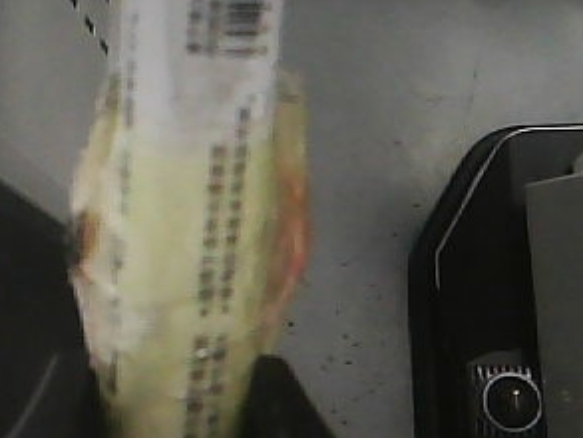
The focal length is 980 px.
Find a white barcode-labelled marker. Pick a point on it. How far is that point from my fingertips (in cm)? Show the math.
Where the fingertips would meet: at (169, 428), depth ≈ 11.6 cm
White barcode-labelled marker: at (203, 112), depth ≈ 9.1 cm
Ahead = object depth - fingertip depth = 9.1 - 11.6 = -2.5 cm
Right of the fingertips ≈ 0.3 cm
Down from the fingertips ≈ -3.6 cm
Straight-line distance = sqrt(ahead^2 + right^2 + down^2) = sqrt((-2.5)^2 + 0.3^2 + (-3.6)^2) = 4.4 cm
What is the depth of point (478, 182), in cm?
94.6
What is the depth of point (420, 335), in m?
0.979
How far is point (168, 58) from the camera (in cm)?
9.0
